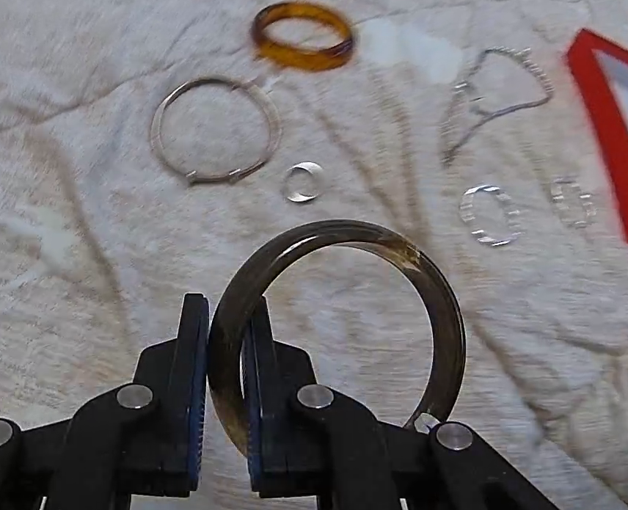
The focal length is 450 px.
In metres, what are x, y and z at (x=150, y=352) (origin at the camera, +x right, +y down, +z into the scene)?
(-0.036, 0.023, 0.098)

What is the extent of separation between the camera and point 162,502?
0.525 ft

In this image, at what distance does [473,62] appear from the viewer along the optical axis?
0.317 metres

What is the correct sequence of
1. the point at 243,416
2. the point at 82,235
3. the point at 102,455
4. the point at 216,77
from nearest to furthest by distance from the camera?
the point at 102,455
the point at 243,416
the point at 82,235
the point at 216,77

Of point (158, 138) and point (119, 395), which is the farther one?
point (158, 138)

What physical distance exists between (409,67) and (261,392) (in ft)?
0.888

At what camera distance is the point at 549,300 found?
237 millimetres

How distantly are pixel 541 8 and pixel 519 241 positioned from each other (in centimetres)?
33.6

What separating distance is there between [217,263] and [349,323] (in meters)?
0.070

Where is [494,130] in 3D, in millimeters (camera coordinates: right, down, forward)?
(126, -80, 285)

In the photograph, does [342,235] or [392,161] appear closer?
[342,235]

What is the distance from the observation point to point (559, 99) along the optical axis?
32.4 cm

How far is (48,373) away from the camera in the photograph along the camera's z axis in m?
0.171

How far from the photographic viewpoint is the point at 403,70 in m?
0.290

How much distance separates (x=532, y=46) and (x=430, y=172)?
22.3cm

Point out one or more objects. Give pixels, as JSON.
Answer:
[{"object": "dark smoky bangle", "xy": [444, 315]}, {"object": "thin silver bangle", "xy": [215, 130]}, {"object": "amber bangle", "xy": [304, 34]}, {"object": "small ring", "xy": [300, 182]}]

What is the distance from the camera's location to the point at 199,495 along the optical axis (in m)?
0.165

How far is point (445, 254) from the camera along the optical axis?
23.6cm
